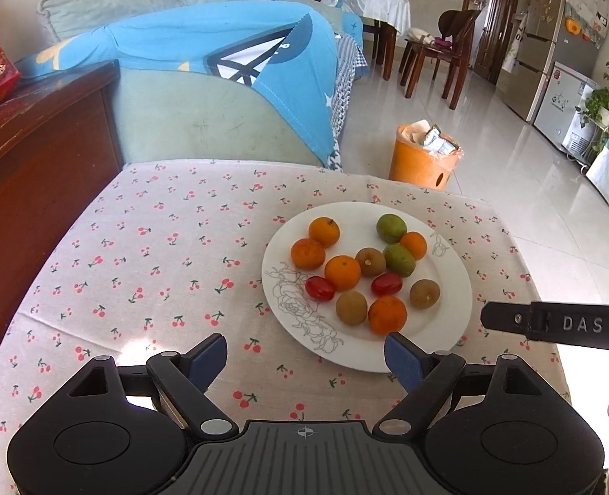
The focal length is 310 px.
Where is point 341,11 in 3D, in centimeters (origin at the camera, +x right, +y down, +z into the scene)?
(21.4, -141.2, 141.4)

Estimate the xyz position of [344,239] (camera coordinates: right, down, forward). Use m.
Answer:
(0.042, -0.009, 0.322)

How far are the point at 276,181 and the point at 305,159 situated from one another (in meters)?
0.051

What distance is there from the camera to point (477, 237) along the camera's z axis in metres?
0.352

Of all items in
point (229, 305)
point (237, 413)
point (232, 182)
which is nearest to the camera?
point (237, 413)

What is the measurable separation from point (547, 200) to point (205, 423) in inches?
66.94

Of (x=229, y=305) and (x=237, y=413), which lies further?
(x=229, y=305)

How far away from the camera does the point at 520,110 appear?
7.499 feet

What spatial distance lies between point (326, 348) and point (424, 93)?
2.446 meters

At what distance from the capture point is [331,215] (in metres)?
0.341

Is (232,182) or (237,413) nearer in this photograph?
(237,413)

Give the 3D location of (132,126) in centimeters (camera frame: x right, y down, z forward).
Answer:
(-25.7, -18.6, 38.2)

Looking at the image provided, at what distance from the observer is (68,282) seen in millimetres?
250

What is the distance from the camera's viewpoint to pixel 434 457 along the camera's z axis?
4.6 cm

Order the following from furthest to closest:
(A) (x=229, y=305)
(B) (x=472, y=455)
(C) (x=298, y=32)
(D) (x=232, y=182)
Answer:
(D) (x=232, y=182) → (C) (x=298, y=32) → (A) (x=229, y=305) → (B) (x=472, y=455)

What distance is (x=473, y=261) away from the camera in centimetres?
32.0

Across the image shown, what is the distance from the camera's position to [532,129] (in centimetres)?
210.1

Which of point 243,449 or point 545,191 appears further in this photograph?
point 545,191

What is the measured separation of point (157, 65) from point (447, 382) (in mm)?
438

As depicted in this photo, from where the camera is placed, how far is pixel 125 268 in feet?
0.901

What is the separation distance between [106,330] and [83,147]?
25.9 cm

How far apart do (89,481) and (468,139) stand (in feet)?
6.209

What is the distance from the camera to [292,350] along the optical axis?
0.235 metres
